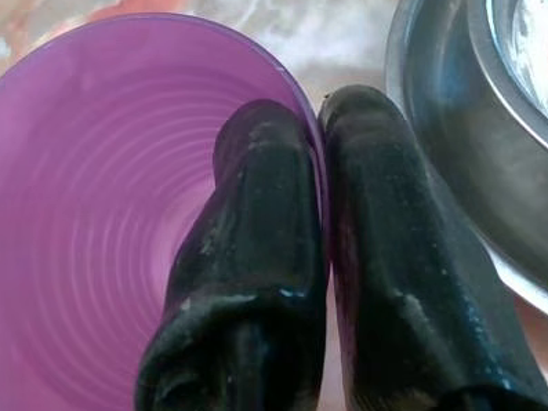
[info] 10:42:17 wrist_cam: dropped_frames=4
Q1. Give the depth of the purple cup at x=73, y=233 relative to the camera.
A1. 13.7 cm

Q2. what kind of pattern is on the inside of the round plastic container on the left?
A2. it has concentric ring-shaped ridges.

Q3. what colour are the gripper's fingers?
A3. the gripper's fingers are black.

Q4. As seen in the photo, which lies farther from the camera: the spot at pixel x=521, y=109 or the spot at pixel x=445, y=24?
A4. The spot at pixel x=445, y=24

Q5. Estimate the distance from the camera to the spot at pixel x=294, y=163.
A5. 7.1 cm

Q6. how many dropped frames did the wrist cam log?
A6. the wrist cam logged 4 dropped frames.

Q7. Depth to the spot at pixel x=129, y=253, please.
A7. 14.5 cm

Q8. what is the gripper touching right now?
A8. it has the rim of a purple plastic container between its two fingers.

